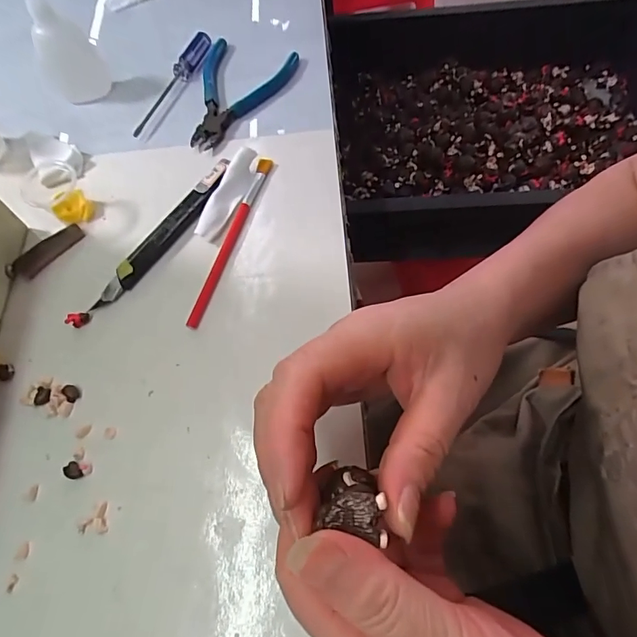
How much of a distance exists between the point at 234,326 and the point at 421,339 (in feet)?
0.48

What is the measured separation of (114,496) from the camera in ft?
0.83

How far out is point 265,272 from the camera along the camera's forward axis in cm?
31.0

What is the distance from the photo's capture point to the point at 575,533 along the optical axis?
0.911ft

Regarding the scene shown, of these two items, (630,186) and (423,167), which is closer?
(630,186)

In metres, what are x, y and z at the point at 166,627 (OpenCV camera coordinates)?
(-0.074, 0.150, 0.223)

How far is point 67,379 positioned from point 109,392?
30mm

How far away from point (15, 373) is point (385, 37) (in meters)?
0.69

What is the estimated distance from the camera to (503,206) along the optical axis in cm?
54.3

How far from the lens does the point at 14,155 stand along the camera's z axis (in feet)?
1.23

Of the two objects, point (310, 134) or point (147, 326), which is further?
point (310, 134)

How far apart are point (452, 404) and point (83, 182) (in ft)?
1.09

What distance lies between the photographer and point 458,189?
64.9cm

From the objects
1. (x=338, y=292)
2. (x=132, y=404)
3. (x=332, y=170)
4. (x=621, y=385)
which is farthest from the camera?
(x=332, y=170)

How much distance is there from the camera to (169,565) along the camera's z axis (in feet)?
0.78

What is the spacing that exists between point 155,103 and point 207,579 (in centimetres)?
36.2

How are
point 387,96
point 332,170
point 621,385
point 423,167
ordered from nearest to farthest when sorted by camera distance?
point 621,385 < point 332,170 < point 423,167 < point 387,96

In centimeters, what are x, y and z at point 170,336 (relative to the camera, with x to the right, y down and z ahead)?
(-9.4, 1.1, 29.2)

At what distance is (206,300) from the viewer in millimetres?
300

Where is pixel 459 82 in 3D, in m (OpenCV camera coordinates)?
(0.216, -0.362, 0.703)

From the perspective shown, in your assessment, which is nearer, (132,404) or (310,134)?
(132,404)

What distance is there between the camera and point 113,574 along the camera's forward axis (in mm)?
236

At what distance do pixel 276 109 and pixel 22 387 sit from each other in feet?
0.91
